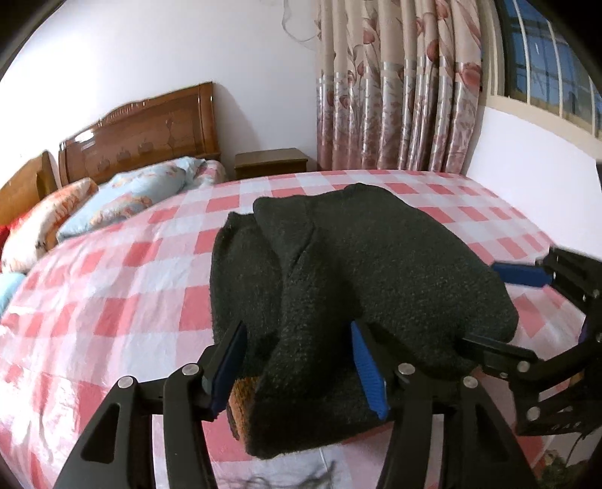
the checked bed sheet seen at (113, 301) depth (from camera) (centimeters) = 20
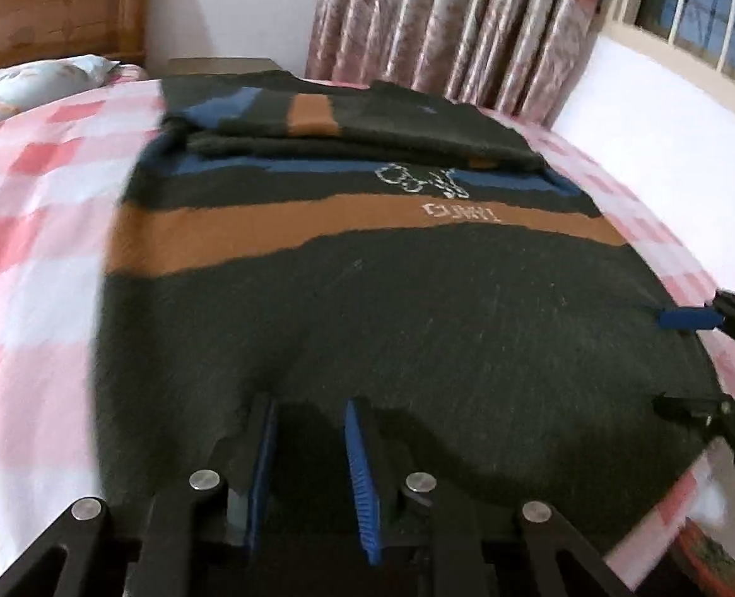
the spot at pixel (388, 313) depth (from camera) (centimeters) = 17
